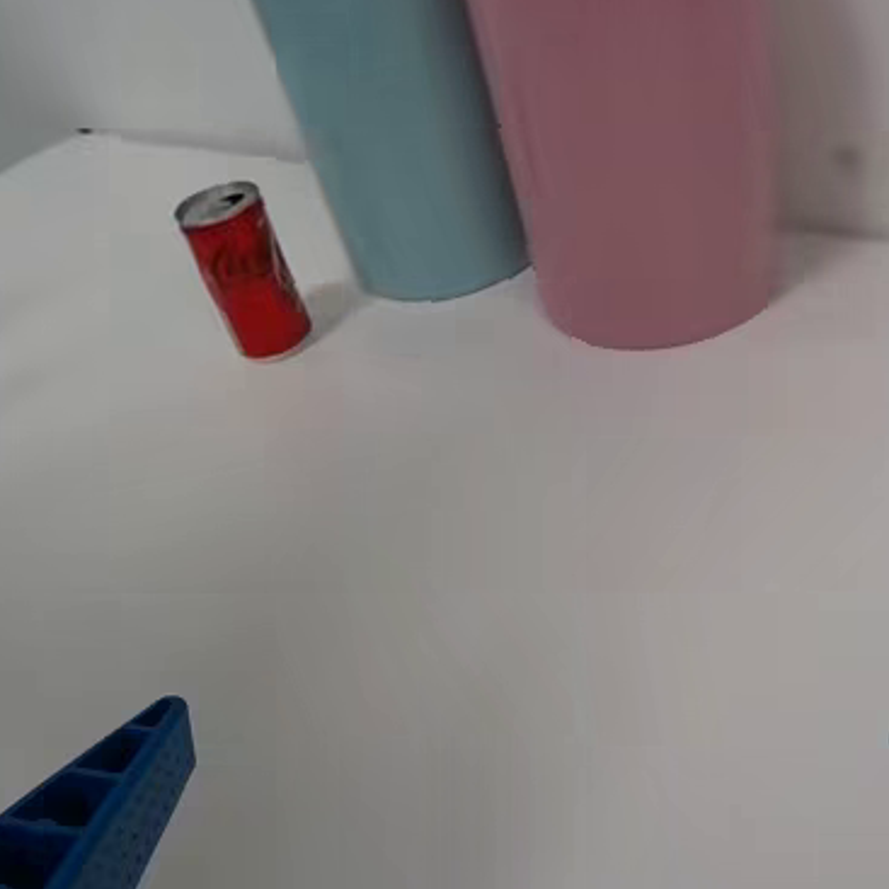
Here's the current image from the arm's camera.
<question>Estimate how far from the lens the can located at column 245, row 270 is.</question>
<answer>22.6 inches.</answer>
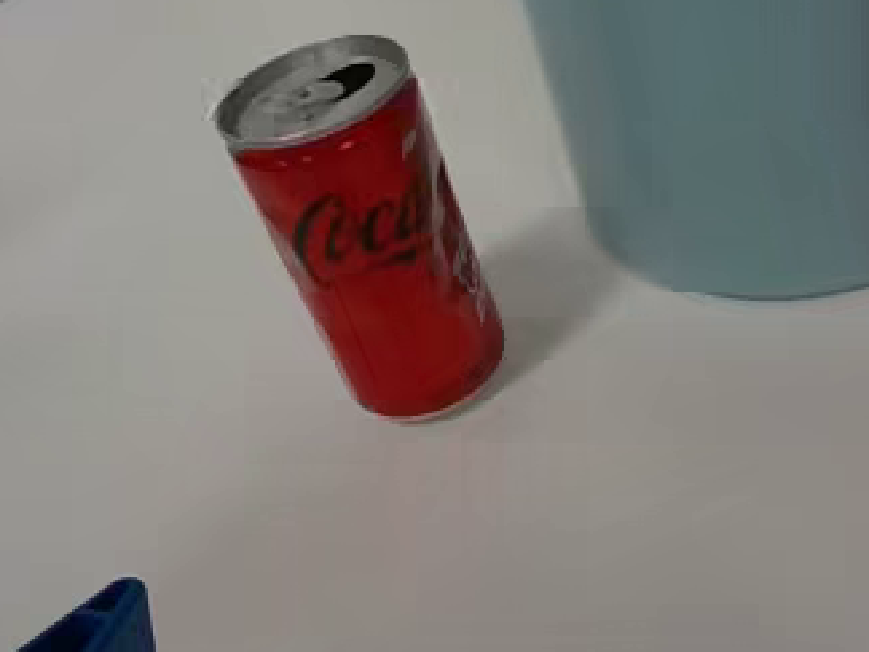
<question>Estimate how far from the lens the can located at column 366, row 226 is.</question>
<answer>10.7 inches.</answer>
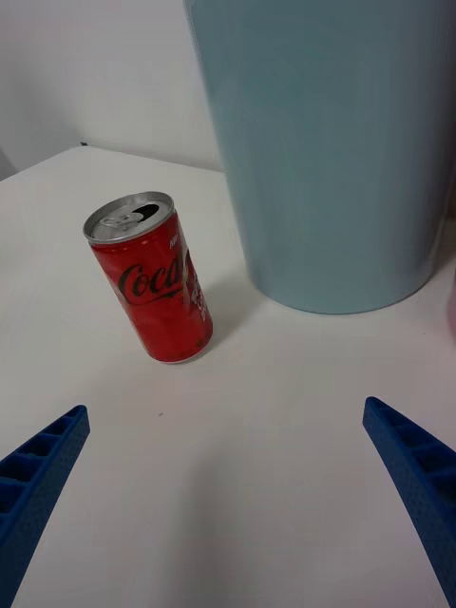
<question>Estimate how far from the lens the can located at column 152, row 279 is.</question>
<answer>8.2 inches.</answer>
